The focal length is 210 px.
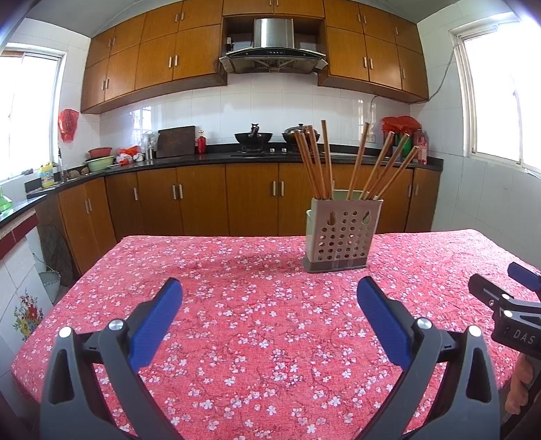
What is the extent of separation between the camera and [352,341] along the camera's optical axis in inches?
9.21

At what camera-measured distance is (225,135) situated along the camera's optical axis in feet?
6.451

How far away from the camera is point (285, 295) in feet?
1.096

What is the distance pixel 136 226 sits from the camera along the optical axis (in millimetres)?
1641

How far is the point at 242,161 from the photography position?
149.2 centimetres

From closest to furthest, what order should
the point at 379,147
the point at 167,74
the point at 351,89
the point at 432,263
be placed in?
the point at 432,263 → the point at 167,74 → the point at 351,89 → the point at 379,147

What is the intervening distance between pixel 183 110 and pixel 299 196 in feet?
4.901

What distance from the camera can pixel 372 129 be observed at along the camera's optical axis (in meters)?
1.969

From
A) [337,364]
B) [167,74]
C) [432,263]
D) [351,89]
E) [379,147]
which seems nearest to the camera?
[337,364]

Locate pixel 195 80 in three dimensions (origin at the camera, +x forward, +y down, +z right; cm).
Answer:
(151.3, -124.0, -66.6)

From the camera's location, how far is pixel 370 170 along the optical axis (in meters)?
1.535

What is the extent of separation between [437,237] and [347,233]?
1.396 ft

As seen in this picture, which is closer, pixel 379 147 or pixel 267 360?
pixel 267 360

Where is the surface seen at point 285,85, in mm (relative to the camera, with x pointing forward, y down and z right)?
(1809, -1331, 147)

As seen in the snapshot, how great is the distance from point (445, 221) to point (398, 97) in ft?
4.478

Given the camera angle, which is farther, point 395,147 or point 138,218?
point 395,147

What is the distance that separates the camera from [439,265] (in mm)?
381

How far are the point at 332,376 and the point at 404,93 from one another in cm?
231.1

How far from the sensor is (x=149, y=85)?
140.7 cm

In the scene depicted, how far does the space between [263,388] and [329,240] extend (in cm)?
27.1

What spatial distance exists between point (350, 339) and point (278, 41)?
206.6 centimetres

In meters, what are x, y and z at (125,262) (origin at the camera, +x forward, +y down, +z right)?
(0.397, 0.096, -0.330)

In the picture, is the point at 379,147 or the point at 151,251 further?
the point at 379,147
